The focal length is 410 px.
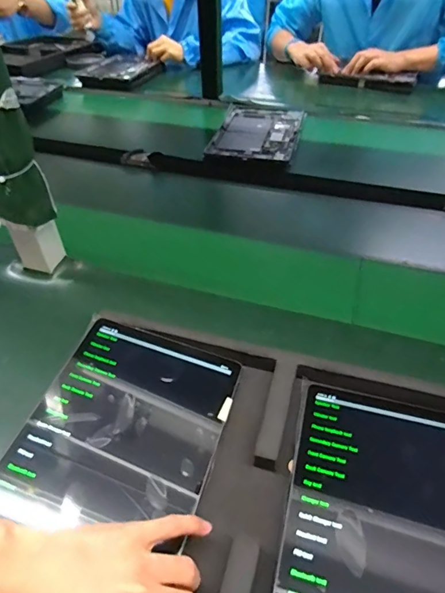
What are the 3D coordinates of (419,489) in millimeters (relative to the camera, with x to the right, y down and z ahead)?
(158, 156, 331)

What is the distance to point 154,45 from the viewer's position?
3.848 ft

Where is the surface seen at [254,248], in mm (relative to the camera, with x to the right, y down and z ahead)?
(46, -68, 580)

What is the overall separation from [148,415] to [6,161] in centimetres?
30.2

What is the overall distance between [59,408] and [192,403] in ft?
0.40

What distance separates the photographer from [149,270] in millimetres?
561

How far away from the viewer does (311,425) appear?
37.5 cm

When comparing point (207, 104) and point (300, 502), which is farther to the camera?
point (207, 104)

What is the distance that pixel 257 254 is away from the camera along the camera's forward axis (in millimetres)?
572

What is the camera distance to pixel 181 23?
129.5 centimetres

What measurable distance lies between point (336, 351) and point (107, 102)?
945 mm

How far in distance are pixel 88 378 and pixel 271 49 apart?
123.5 cm

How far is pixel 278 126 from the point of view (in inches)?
34.46

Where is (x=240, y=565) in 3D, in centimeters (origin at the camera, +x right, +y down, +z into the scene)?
(1.3, 19.2, 29.5)

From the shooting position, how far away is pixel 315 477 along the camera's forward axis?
13.39 inches

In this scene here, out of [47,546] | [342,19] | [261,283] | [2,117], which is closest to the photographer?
[47,546]

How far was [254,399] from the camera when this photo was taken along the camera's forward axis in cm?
41.2

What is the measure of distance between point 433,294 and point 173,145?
0.83 m

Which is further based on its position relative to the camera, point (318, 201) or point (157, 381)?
point (318, 201)

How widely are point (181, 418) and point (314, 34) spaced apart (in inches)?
53.02

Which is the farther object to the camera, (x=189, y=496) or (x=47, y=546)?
(x=189, y=496)

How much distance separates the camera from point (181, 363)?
0.43 m

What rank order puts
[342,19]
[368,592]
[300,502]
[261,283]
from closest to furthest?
[368,592]
[300,502]
[261,283]
[342,19]
